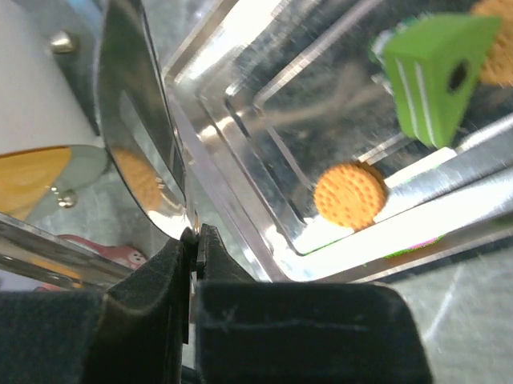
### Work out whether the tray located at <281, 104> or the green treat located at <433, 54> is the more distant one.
That would be the tray.

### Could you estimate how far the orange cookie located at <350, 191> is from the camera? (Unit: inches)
It's roughly 9.8 inches from the lens.

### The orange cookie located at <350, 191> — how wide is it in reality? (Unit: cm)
Best guess: 4.6 centimeters.

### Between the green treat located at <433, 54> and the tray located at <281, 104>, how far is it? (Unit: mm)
122 millimeters

